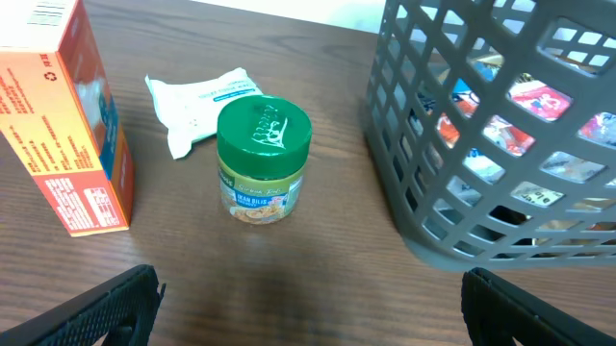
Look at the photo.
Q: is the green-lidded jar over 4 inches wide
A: no
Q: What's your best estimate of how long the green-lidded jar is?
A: 3.9 inches
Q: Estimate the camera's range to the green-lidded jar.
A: 8.4 inches
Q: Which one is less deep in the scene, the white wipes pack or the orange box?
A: the orange box
